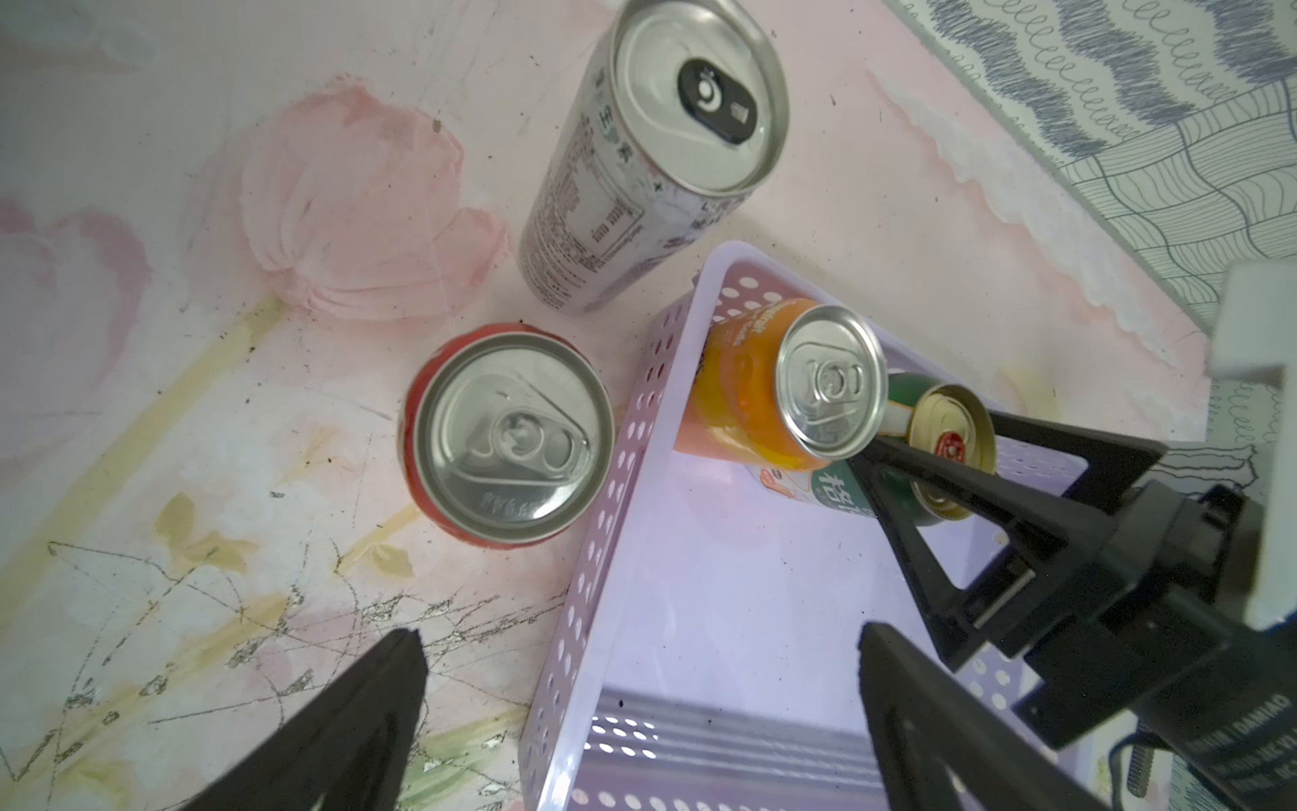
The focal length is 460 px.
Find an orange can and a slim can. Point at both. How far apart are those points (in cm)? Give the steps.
Orange can: at (790, 384), depth ~ 16.3 cm
Slim can: at (506, 434), depth ~ 12.7 cm
Difference in the image plane ~ 9.2 cm
Depth difference = 16.3 - 12.7 = 3.6 cm
Total distance = sqrt(difference in the image plane**2 + depth difference**2) = sqrt(9.2**2 + 3.6**2) = 9.9 cm
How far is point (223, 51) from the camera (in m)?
0.198
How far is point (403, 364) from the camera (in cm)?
21.9
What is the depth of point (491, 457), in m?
0.125
